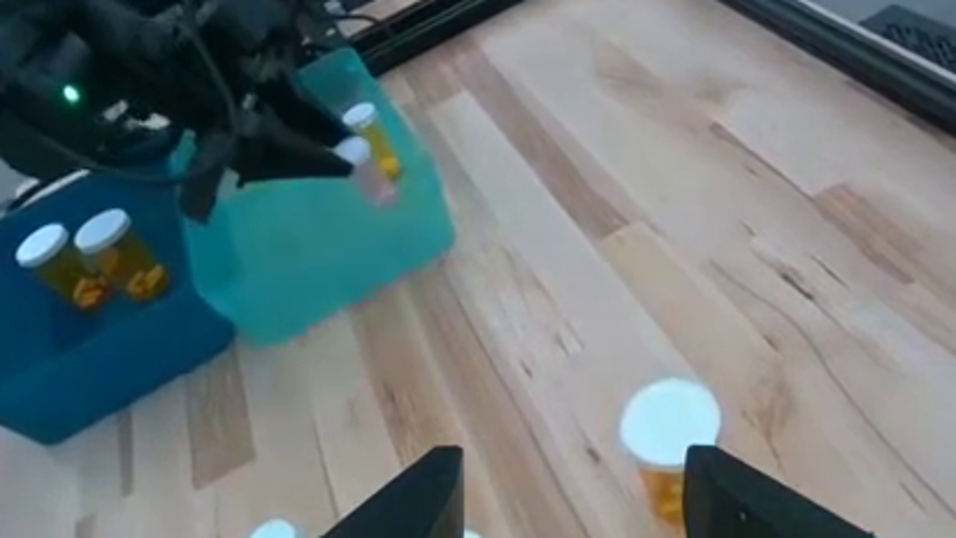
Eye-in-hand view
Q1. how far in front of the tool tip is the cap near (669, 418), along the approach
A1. 21.2 cm

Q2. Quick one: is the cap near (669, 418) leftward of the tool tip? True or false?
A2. False

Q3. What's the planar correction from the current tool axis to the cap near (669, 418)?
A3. 6.6 cm right; 9.0 cm down

